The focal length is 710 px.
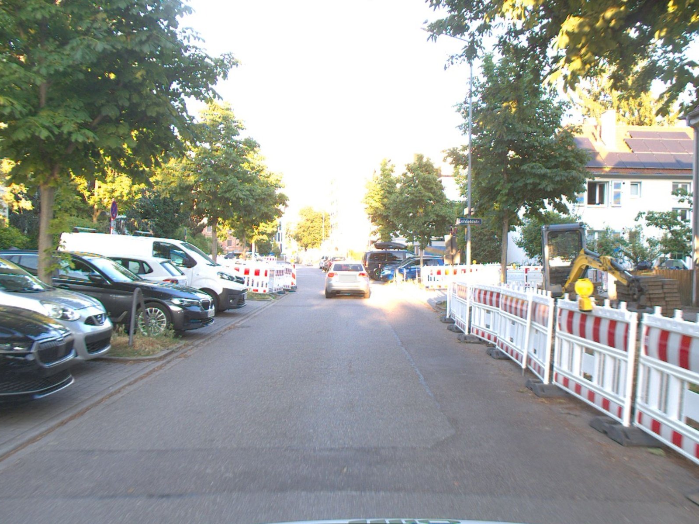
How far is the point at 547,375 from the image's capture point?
9.64 metres

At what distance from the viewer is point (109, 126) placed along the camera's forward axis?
1131 cm

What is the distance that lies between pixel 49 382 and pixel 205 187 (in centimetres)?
1862

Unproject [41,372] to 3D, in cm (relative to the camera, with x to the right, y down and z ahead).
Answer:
(-286, 98, 663)

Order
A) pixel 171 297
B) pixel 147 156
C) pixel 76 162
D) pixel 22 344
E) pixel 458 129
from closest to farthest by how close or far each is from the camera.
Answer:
pixel 22 344 → pixel 76 162 → pixel 171 297 → pixel 147 156 → pixel 458 129

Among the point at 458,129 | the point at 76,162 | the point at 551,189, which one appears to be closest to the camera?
the point at 76,162

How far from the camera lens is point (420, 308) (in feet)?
73.7

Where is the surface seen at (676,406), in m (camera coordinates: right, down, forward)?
(2.65, 1.12, 5.67)

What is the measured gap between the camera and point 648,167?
3825 cm

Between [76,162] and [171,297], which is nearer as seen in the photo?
[76,162]

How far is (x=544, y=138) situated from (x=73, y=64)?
15693 mm

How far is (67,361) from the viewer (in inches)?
274

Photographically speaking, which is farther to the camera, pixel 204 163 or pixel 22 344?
pixel 204 163

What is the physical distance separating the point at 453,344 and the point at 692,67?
612cm

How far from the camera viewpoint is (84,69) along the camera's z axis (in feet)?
37.6

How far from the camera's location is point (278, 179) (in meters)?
39.1

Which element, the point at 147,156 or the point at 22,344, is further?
the point at 147,156

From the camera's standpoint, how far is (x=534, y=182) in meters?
21.8

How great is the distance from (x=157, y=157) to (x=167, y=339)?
12.4ft

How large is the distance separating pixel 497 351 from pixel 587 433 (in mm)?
5131

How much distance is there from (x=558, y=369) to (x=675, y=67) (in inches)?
155

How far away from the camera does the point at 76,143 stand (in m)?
11.3

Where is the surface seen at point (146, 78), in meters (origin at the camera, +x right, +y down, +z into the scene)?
(-3.26, -2.80, 11.40)
